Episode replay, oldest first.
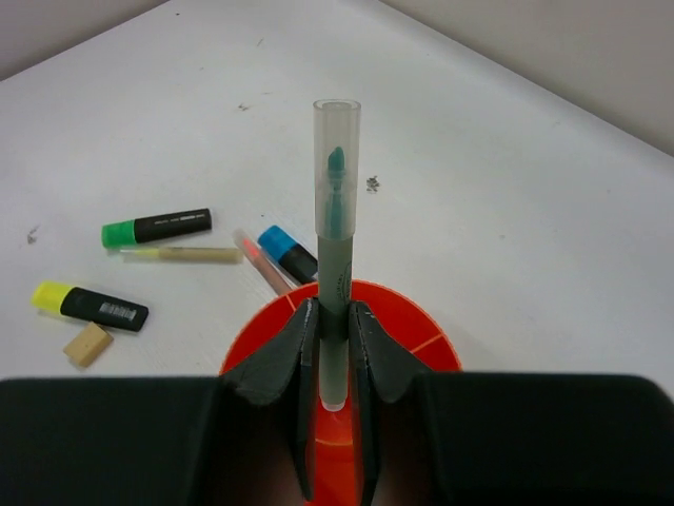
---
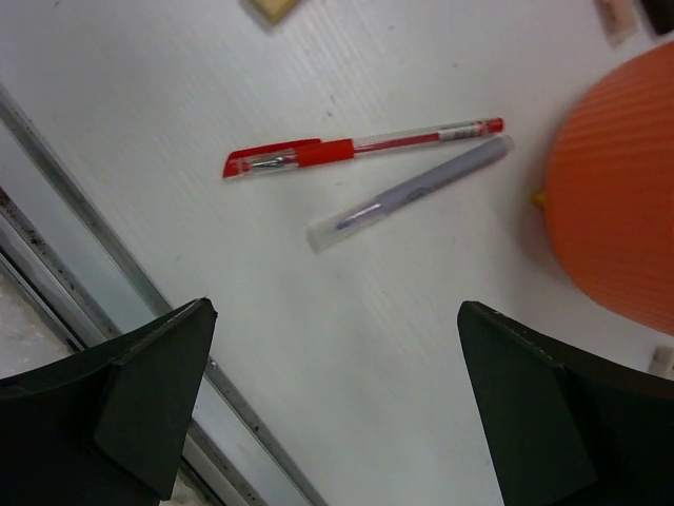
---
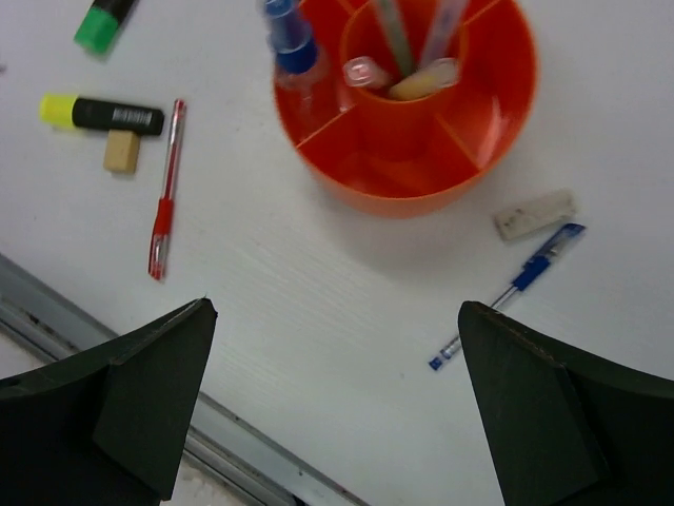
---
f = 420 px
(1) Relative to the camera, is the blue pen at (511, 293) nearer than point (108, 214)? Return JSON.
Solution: {"value": true}
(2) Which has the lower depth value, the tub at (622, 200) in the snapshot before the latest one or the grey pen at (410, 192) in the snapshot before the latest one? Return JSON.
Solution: {"value": "tub"}
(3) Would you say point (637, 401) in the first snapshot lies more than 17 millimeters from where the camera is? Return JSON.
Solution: {"value": true}
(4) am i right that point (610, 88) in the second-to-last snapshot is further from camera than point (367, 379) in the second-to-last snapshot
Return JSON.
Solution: {"value": false}
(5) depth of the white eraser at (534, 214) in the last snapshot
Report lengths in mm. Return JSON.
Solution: {"value_mm": 295}
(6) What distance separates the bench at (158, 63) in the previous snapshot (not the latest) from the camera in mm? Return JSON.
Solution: {"value_mm": 194}
